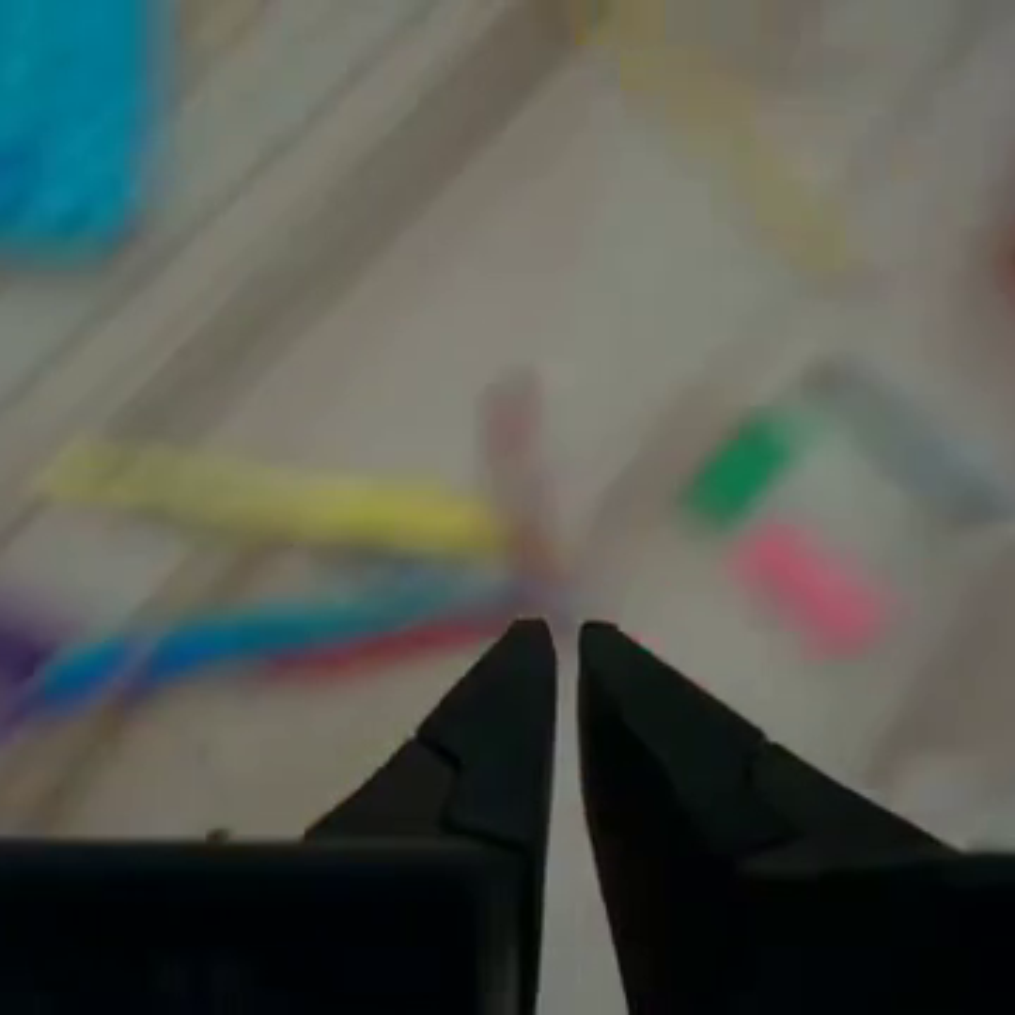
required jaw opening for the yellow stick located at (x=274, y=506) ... 25 millimetres
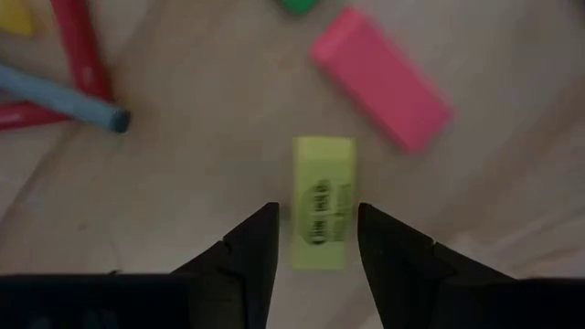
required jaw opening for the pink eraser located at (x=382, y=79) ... 22 millimetres
